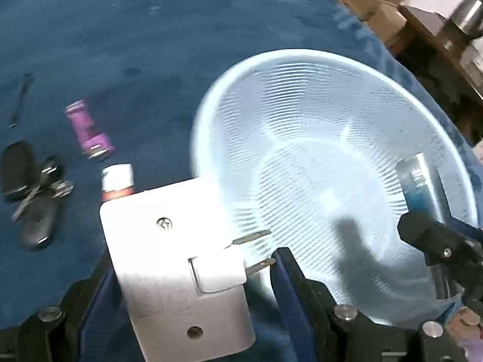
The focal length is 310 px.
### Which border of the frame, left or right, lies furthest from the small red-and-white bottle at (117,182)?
Right

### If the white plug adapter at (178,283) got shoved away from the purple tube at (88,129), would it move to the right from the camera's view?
Yes

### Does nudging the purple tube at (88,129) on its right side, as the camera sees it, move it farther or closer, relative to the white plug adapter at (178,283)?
Farther

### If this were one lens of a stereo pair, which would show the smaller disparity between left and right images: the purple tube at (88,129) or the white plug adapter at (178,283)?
The purple tube

